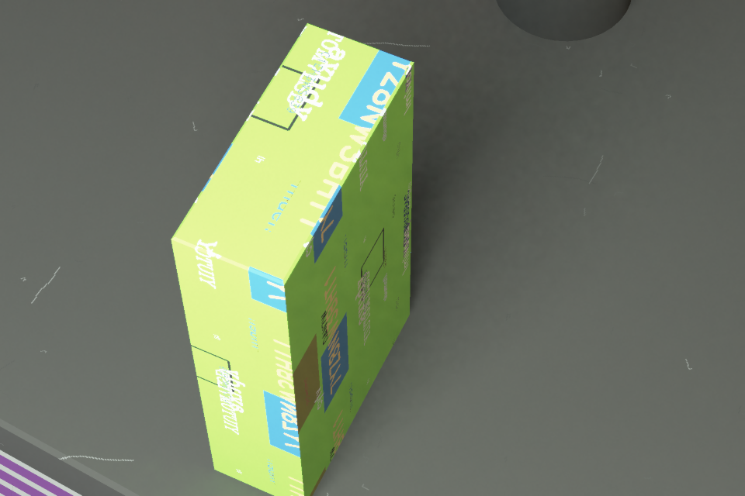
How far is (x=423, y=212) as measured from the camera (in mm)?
733

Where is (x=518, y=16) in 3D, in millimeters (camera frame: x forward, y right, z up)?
(778, 61, 98)

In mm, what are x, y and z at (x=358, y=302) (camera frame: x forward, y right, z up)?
(624, -5, -19)

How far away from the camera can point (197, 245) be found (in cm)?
53.8

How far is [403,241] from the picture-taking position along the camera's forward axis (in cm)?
65.3

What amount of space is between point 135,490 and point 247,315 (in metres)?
0.140

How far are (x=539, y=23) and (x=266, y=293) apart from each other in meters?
0.275

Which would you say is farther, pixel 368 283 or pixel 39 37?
pixel 39 37

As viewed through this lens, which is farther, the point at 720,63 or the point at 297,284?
the point at 720,63

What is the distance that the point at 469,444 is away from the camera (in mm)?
679

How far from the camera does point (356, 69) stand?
0.572m

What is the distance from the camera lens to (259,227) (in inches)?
21.31

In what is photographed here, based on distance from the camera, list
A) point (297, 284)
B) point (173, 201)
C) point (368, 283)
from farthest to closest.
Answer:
point (173, 201) → point (368, 283) → point (297, 284)

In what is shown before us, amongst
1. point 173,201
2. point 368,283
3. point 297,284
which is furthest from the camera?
point 173,201

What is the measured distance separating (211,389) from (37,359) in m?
0.111

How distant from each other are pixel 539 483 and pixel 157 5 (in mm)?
272

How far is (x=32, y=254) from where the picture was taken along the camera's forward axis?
724 mm

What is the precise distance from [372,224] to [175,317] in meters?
0.135

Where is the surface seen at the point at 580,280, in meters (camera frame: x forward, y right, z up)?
(0.716, 0.081, -0.013)

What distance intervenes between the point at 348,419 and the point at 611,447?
0.097 m

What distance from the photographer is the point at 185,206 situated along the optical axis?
0.736 m

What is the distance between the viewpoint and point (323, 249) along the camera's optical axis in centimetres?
55.7
